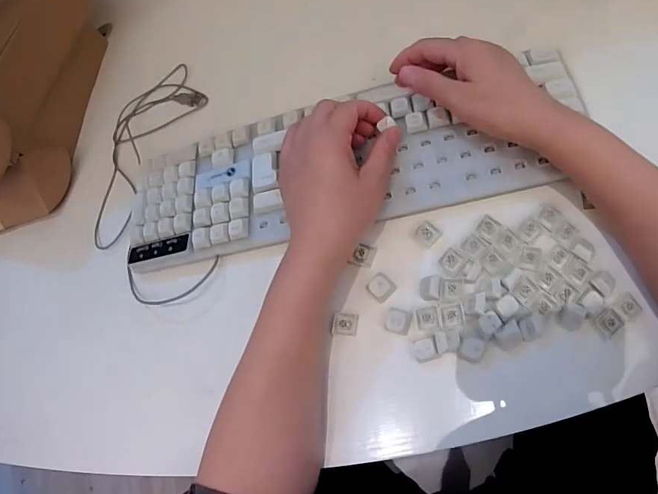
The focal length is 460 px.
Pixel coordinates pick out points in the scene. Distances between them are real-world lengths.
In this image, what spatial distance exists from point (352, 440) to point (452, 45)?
296mm

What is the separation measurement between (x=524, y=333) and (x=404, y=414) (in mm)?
101

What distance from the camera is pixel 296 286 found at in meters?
0.309

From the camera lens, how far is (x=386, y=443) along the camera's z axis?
12.06 inches

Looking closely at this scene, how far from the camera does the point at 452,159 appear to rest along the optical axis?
0.340m

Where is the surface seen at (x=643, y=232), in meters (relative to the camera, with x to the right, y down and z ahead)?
(0.191, -0.007, 0.234)

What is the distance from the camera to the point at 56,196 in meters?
0.503

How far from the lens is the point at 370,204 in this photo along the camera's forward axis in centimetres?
32.8

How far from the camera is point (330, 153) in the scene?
1.041 ft

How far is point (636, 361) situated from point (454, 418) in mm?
136

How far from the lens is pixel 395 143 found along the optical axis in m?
0.349

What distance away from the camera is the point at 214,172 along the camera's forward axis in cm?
41.3

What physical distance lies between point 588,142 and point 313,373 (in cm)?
23.9

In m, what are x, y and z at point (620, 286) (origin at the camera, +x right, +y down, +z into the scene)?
(0.205, 0.030, 0.279)

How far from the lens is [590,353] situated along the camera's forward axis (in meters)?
0.274

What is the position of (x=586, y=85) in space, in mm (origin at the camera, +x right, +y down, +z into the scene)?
(252, -156, 382)
